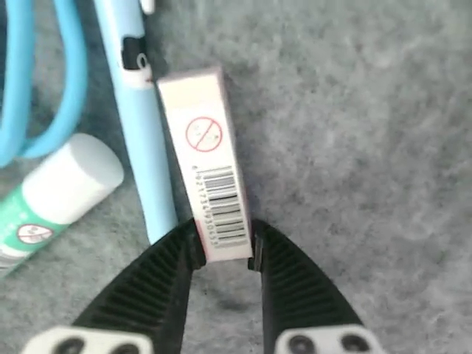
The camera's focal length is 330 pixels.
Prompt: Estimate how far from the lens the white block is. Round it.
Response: Approximately 10 centimeters.

